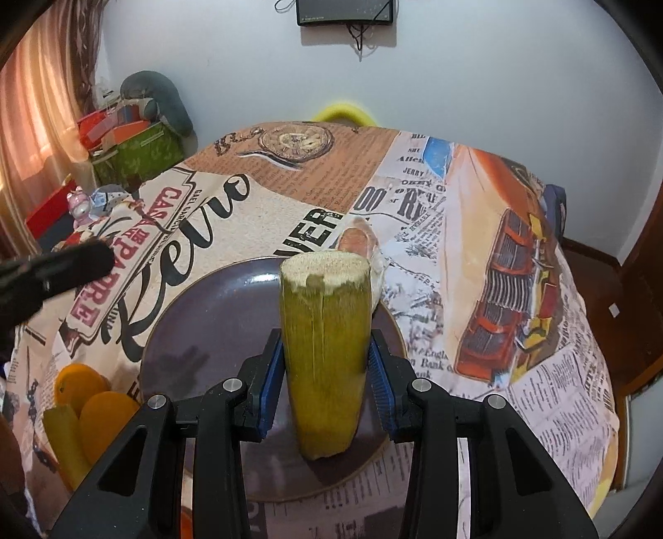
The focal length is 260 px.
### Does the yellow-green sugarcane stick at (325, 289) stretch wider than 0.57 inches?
Yes

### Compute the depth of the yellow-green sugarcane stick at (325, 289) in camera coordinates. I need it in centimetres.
9 centimetres

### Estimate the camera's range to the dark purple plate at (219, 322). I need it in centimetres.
20 centimetres

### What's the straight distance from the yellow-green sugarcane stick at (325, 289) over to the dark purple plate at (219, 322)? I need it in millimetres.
145 millimetres

